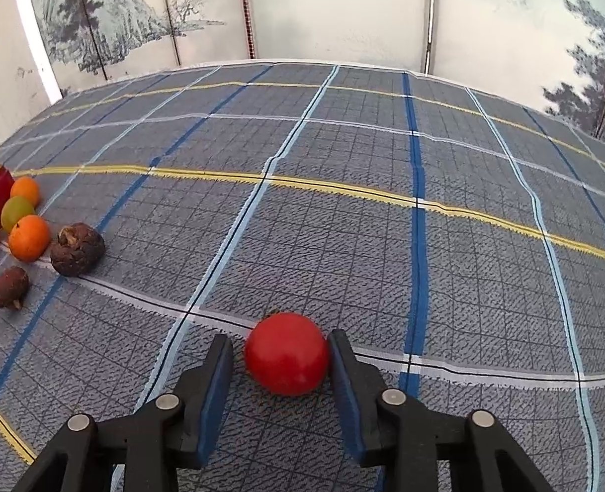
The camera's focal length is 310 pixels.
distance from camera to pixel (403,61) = 674 millimeters.
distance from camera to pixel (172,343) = 129 millimeters.
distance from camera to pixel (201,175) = 220 millimeters.
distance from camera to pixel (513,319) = 133 millimeters.
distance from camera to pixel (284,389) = 98 millimeters.
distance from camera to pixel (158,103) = 358 millimeters.
